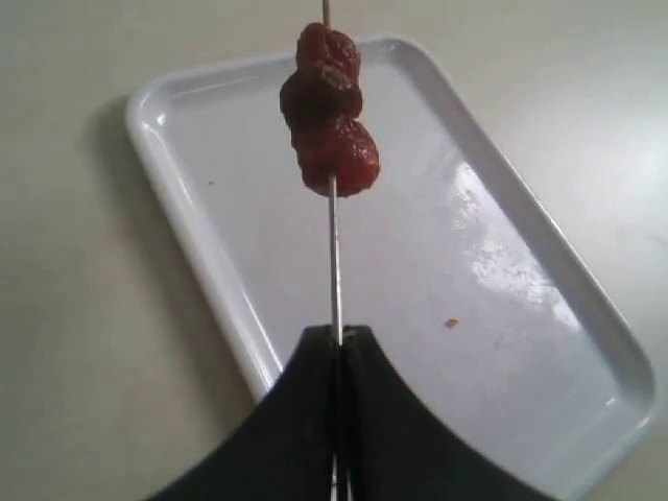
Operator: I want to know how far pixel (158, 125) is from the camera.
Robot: approx. 247 mm
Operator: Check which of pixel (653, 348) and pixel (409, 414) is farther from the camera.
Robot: pixel (653, 348)
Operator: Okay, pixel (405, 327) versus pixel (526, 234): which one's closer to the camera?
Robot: pixel (405, 327)
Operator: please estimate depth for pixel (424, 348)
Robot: approx. 239 mm
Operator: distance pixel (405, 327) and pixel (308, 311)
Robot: approx. 47 mm
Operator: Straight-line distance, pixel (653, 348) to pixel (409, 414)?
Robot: approx. 264 mm
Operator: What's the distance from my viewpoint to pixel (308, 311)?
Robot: approx. 229 mm
